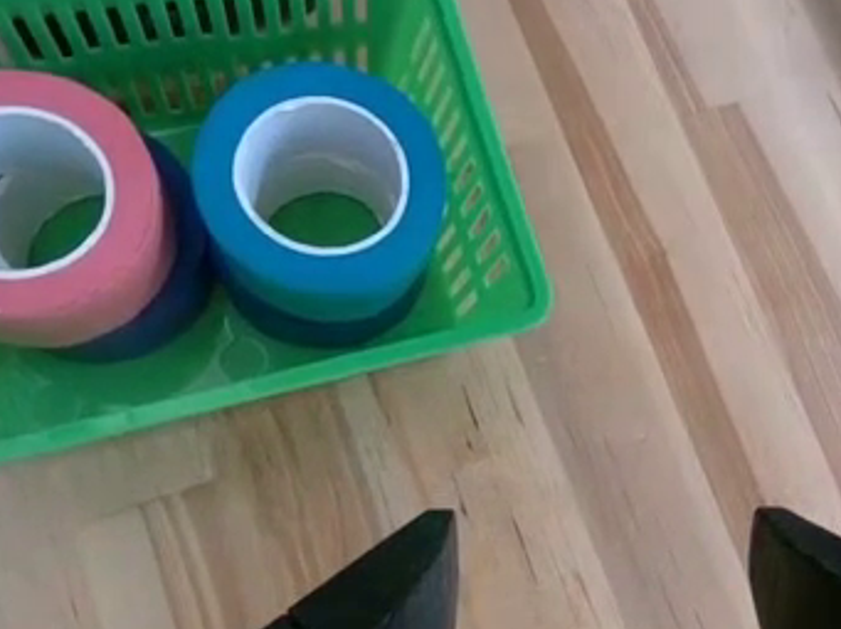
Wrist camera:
Q: If you had to nudge the blue tape roll at pixel 314,129 out of the gripper's reach, which direction, left or right, in the camera frame would you nudge it?
(A) right
(B) left
A: (B) left
Q: If this photo were flipped horizontally, would the pink tape roll at pixel 1,122 appear on the right or left side of the gripper?
(A) left
(B) right
A: (B) right
Q: If the pink tape roll at pixel 1,122 were nudged slightly rightward in the image, would it get farther sideways from the blue tape roll at pixel 314,129?
(A) no
(B) yes
A: (A) no
